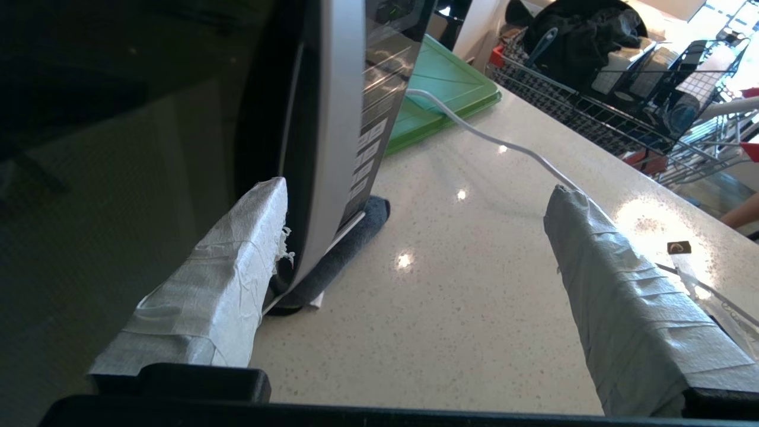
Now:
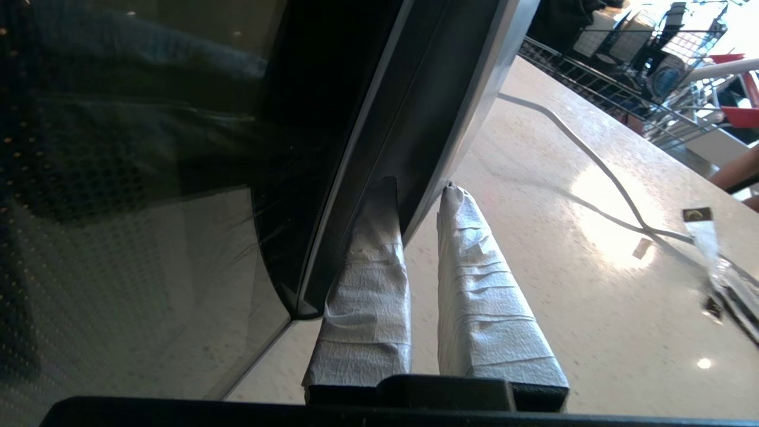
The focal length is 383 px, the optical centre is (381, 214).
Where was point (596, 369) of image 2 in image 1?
[560, 378]
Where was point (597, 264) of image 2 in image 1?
hidden
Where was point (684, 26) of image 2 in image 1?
[700, 65]
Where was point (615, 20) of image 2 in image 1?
[631, 61]
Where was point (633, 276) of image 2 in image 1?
hidden
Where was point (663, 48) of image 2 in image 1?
[677, 88]
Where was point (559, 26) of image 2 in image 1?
[576, 68]
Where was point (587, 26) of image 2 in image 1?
[602, 68]
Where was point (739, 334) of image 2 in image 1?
hidden
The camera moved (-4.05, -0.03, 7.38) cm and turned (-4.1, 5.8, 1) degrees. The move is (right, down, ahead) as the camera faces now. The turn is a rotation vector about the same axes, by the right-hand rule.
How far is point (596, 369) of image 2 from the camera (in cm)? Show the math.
Same point in image 1: (560, 378)
Lens distortion: small
Without the rotation = (560, 378) rotated by (4.1, -5.8, -1) degrees = (513, 338)
Shift in x = 513 - 596 = -83 px
Pixels from centre = 513 - 381 = 132 px
Depth = (focal length * move right - pixels from centre * move ahead) / shift = (383 * (-4.05) - 132 * 7.38) / (-83) = (-1551.15 - 974.16) / (-83) = -2525.31 / (-83) = 30.4 cm
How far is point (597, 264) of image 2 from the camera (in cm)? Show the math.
Same point in image 1: hidden, so can't triangulate
Estimated depth ≈ 38.3 cm
